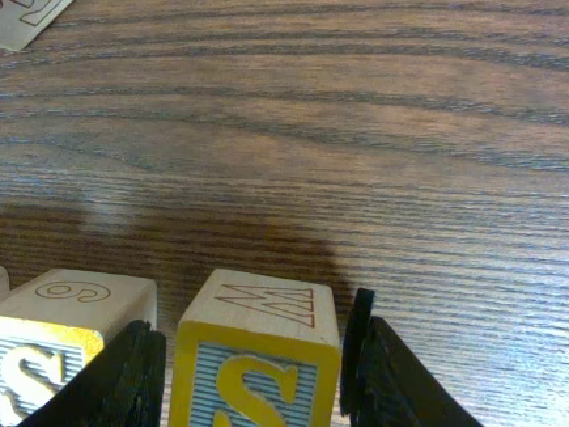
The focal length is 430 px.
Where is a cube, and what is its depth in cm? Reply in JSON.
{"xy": [257, 347], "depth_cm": 7.9}
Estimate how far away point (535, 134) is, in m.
0.09
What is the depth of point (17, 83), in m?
0.11
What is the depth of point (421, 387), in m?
0.06
